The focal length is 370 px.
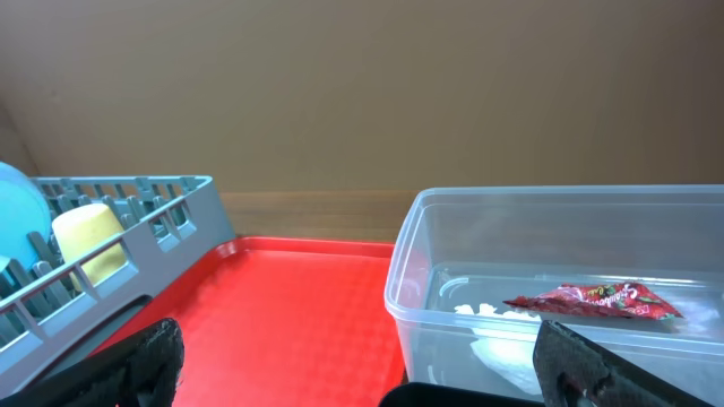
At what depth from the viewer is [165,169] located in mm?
772

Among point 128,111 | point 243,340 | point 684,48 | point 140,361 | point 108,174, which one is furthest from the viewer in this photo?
point 108,174

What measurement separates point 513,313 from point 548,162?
0.328 m

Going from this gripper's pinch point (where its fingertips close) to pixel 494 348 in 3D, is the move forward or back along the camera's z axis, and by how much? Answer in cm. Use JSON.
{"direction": "forward", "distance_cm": 12.0}

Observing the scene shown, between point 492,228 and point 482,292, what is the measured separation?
0.065m

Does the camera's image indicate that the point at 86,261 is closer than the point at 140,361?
No

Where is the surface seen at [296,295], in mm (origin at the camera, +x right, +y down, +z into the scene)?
(-69, 104, 409)

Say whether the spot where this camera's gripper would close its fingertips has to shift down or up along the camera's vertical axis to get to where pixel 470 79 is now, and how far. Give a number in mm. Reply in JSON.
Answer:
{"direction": "up", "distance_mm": 212}

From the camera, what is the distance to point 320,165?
2.177 feet

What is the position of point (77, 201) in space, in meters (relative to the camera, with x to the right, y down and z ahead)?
(-0.502, -0.001, 0.649)

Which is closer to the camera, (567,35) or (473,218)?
(473,218)

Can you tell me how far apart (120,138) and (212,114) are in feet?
0.812

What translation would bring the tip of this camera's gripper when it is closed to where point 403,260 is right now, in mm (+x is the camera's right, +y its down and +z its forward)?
(34, 9, 180)

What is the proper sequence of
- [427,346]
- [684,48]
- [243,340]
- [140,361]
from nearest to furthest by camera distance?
[140,361], [427,346], [243,340], [684,48]

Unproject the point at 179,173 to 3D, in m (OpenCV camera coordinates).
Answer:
(-0.376, -0.060, 0.766)

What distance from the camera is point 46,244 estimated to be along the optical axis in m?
0.483

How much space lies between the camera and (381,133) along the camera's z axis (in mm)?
605

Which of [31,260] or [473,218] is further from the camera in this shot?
[31,260]

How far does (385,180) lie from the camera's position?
25.25 inches

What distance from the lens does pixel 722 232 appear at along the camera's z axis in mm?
315

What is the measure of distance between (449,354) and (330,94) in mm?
469

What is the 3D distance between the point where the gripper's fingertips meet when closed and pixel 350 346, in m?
0.256

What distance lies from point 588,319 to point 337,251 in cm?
27.7

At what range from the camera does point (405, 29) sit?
0.523m

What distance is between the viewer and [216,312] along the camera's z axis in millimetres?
402

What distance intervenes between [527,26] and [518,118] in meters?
0.122

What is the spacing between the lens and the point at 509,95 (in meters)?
0.524
